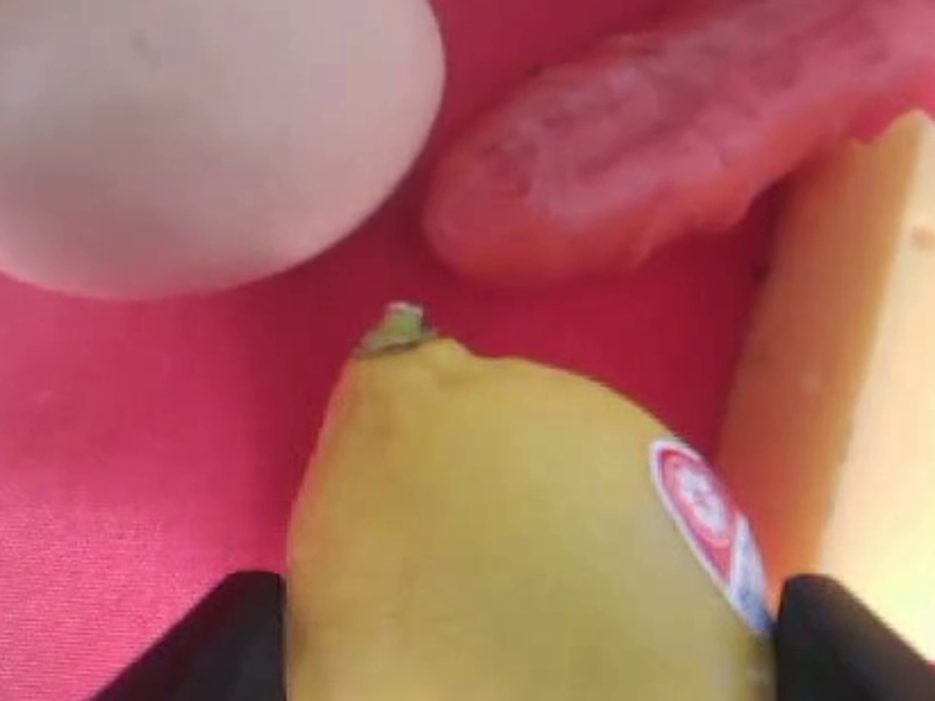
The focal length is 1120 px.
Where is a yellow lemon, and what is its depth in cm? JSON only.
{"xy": [528, 642], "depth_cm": 10.0}
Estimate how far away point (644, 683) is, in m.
0.100
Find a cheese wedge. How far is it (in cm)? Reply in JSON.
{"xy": [927, 417], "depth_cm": 13.6}
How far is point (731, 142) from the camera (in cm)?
13.5
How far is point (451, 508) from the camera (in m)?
0.104
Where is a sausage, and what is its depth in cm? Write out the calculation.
Pixel: (733, 73)
Opposite edges: (689, 1), (782, 175)
Size in the image = √((782 - 689)² + (175 - 1)²) = 197 px
Real size ≈ 2.5 cm
Depth = focal length · real size / size in the image = 1120 · 2.5 / 197 = 14.2 cm
